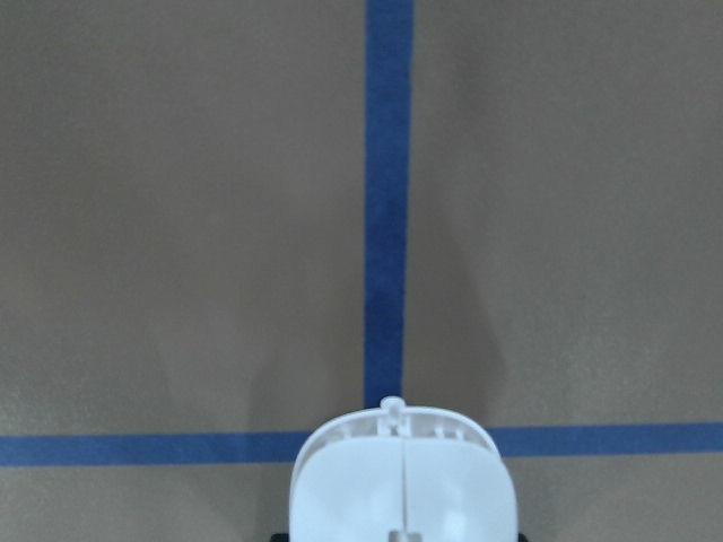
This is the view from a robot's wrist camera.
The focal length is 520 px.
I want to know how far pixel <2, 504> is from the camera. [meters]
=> 0.150 m
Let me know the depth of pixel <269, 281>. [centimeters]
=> 12.9 cm
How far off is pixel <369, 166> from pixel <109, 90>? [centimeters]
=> 6.1 cm
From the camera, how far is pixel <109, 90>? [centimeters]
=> 11.7 cm
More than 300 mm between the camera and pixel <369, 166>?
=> no
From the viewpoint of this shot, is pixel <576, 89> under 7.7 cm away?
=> no
